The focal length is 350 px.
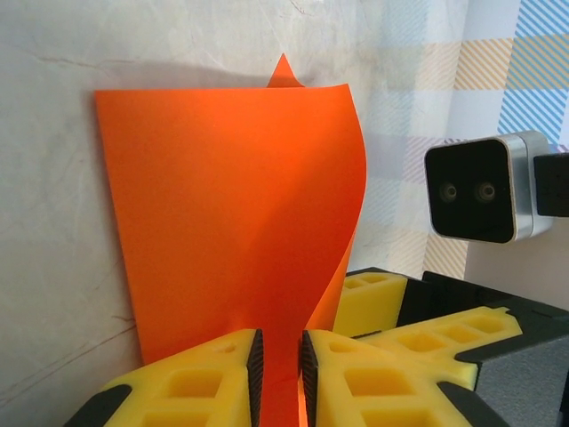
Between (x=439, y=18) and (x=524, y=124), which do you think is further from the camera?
(x=524, y=124)

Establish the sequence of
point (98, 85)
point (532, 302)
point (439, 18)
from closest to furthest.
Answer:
1. point (98, 85)
2. point (532, 302)
3. point (439, 18)

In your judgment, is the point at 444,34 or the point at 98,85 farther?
the point at 444,34

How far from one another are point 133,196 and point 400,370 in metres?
0.063

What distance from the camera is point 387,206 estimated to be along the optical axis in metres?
0.278

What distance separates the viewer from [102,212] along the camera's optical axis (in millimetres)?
66

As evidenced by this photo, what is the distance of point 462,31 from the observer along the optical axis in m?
0.560

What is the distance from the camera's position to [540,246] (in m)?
0.135

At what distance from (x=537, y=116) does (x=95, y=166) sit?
2.317 feet

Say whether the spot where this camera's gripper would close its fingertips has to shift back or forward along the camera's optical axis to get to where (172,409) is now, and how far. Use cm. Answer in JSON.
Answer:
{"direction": "back", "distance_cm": 3.6}

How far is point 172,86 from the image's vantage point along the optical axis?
0.247ft

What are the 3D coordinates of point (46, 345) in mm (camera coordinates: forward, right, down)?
(61, -41, 23)

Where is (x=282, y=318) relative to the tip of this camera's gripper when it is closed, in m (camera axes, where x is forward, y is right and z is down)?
(0.014, 0.000, -0.003)

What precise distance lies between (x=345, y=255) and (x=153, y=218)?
2.70 inches

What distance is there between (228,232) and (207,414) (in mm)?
45

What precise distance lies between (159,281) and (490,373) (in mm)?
81

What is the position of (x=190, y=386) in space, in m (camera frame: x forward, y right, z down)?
(0.072, -0.018, 0.035)

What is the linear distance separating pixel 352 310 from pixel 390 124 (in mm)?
156

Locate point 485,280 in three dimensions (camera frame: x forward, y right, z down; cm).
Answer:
(15.5, 9.2, 3.0)

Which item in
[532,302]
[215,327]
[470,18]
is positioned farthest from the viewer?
[470,18]

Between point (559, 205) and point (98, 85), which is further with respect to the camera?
point (559, 205)

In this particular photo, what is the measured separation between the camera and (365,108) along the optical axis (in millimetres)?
191

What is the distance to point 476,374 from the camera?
8.2 cm

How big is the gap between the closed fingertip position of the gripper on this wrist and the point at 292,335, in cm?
1.7

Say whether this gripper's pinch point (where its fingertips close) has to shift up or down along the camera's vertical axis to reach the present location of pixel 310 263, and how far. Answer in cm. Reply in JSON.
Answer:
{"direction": "up", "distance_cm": 1.9}

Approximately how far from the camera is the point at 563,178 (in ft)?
0.393

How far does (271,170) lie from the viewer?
0.102 metres
